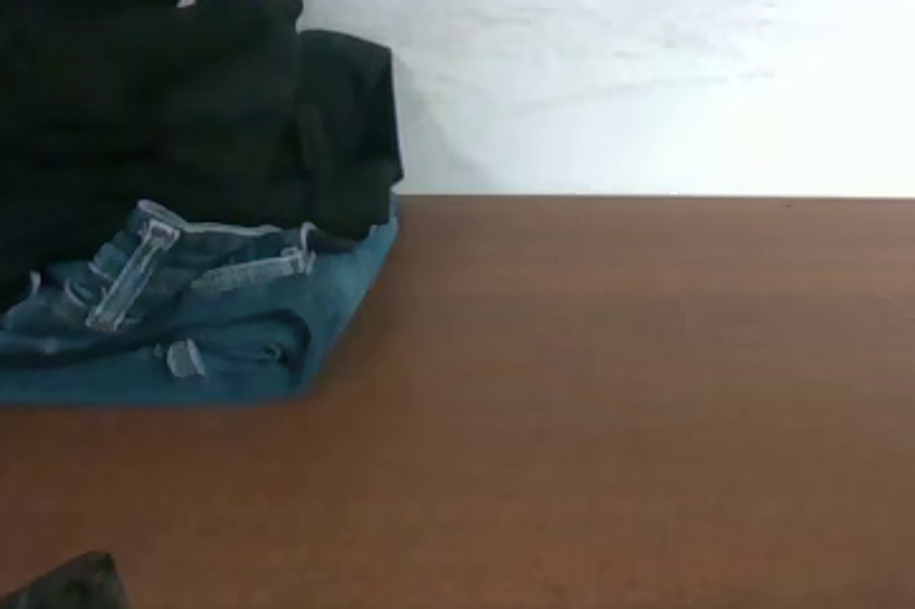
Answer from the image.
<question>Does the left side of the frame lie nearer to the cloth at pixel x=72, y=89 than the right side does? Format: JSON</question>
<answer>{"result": "yes"}</answer>
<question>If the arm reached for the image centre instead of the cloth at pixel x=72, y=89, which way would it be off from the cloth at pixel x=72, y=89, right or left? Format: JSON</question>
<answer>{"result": "right"}</answer>
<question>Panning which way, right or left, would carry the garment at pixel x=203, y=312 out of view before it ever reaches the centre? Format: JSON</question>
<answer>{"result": "right"}</answer>
